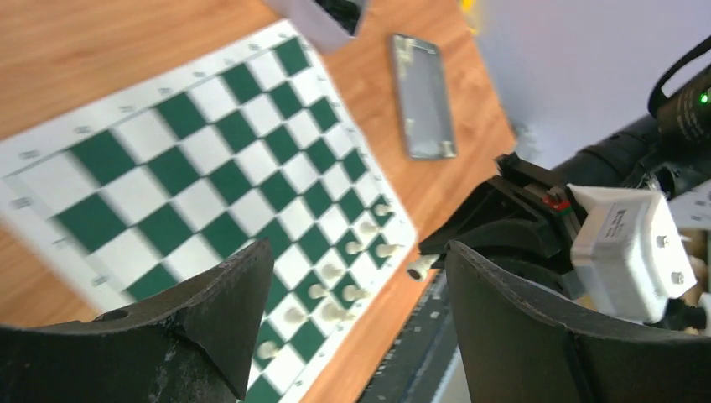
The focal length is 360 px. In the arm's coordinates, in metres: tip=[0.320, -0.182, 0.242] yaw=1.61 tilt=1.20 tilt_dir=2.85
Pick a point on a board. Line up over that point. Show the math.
Board: pixel (213, 159)
Going straight down, the gripper lands at: (190, 260)
Error right in the picture ≈ 0.012 m
Error up in the picture ≈ 0.096 m
Picture right, in the arm's axes = (cos(yaw), sin(yaw)) = (cos(1.61), sin(1.61)) = (-0.039, 0.999)
Picture up, in the arm's axes = (-sin(yaw), cos(yaw)) = (-0.999, -0.039)
Move = error right × picture right + error up × picture up = 0.012 × (-0.039, 0.999) + 0.096 × (-0.999, -0.039) = (-0.096, 0.008) m
New position = tip + move = (0.320, -0.182) + (-0.096, 0.008) = (0.224, -0.174) m
Distance to move = √((-0.096)² + 0.008²) = 0.096 m
Lined up before the move (within 0.02 m)? 0.096 ≥ 0.02, so no
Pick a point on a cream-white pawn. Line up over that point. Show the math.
Cream-white pawn: pixel (317, 291)
Going straight down, the gripper lands at: (190, 260)
Error right in the picture ≈ 0.139 m
Error up in the picture ≈ -0.029 m
Picture right, in the arm's axes = (cos(yaw), sin(yaw)) = (cos(1.61), sin(1.61)) = (-0.039, 0.999)
Picture up, in the arm's axes = (-sin(yaw), cos(yaw)) = (-0.999, -0.039)
Move = error right × picture right + error up × picture up = 0.139 × (-0.039, 0.999) + (-0.029) × (-0.999, -0.039) = (0.024, 0.140) m
New position = tip + move = (0.320, -0.182) + (0.024, 0.140) = (0.344, -0.042) m
Distance to move = √(0.024² + 0.140²) = 0.142 m
Lined up before the move (within 0.02 m)? 0.142 ≥ 0.02, so no
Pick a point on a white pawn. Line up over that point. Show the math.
White pawn: pixel (267, 350)
Going straight down, the gripper lands at: (190, 260)
Error right in the picture ≈ 0.083 m
Error up in the picture ≈ -0.086 m
Picture right, in the arm's axes = (cos(yaw), sin(yaw)) = (cos(1.61), sin(1.61)) = (-0.039, 0.999)
Picture up, in the arm's axes = (-sin(yaw), cos(yaw)) = (-0.999, -0.039)
Move = error right × picture right + error up × picture up = 0.083 × (-0.039, 0.999) + (-0.086) × (-0.999, -0.039) = (0.083, 0.086) m
New position = tip + move = (0.320, -0.182) + (0.083, 0.086) = (0.403, -0.096) m
Distance to move = √(0.083² + 0.086²) = 0.120 m
Lined up before the move (within 0.02 m)? 0.120 ≥ 0.02, so no
